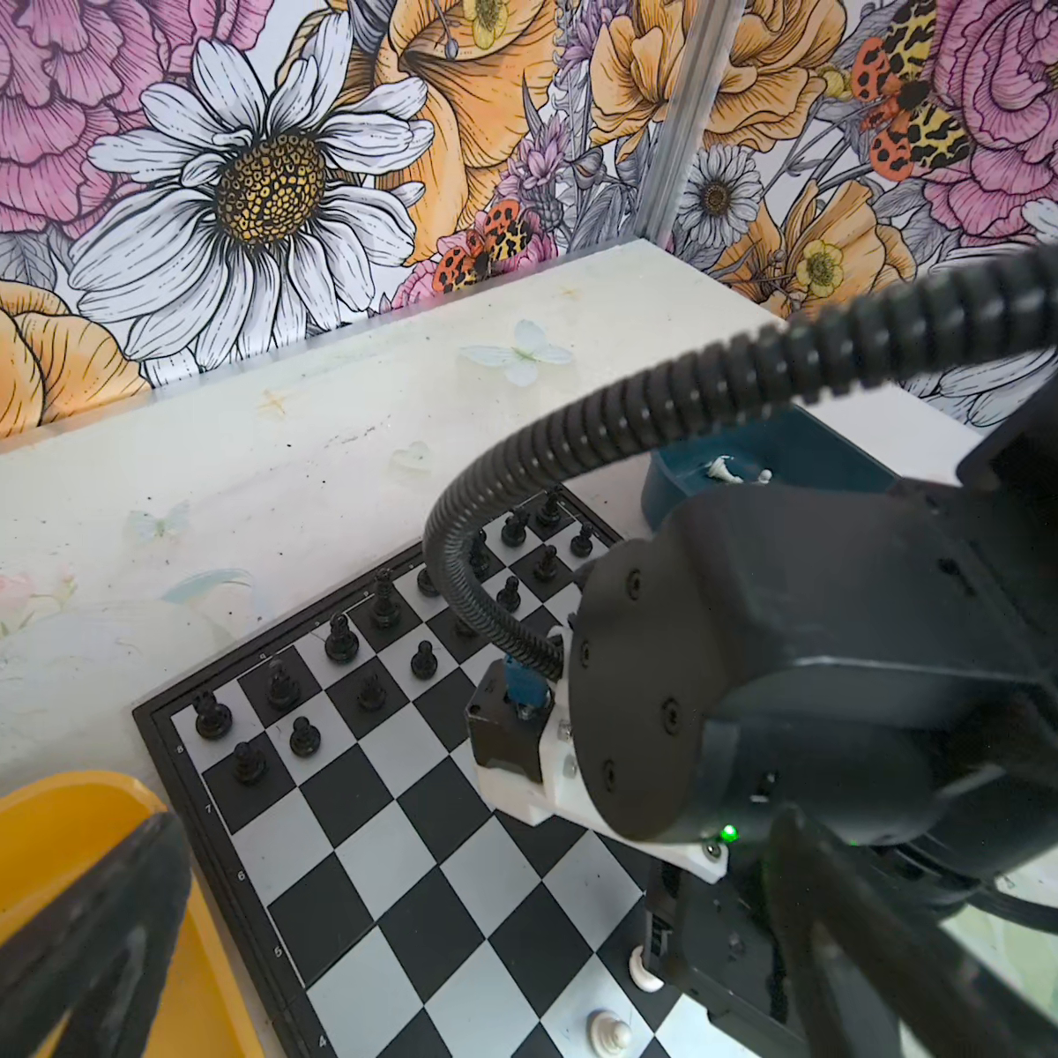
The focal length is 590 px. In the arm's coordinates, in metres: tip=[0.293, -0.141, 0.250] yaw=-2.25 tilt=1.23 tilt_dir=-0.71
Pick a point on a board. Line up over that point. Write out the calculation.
Board: pixel (435, 927)
Where the gripper would land: (429, 1024)
Error right in the picture ≈ 0.001 m
Error up in the picture ≈ 0.033 m
Picture right, in the arm's axes = (cos(yaw), sin(yaw)) = (cos(-2.25), sin(-2.25)) = (-0.628, -0.778)
Picture up, in the arm's axes = (-sin(yaw), cos(yaw)) = (0.778, -0.628)
Move = error right · picture right + error up · picture up = 0.001 · (-0.628, -0.778) + 0.033 · (0.778, -0.628) = (0.025, -0.022) m
Target = tip + move = (0.293, -0.141) + (0.025, -0.022) = (0.318, -0.163) m
Length of the move = √(0.025² + (-0.022)²) = 0.033 m
Already lined up (within 0.02 m)? 0.033 ≥ 0.02, so no
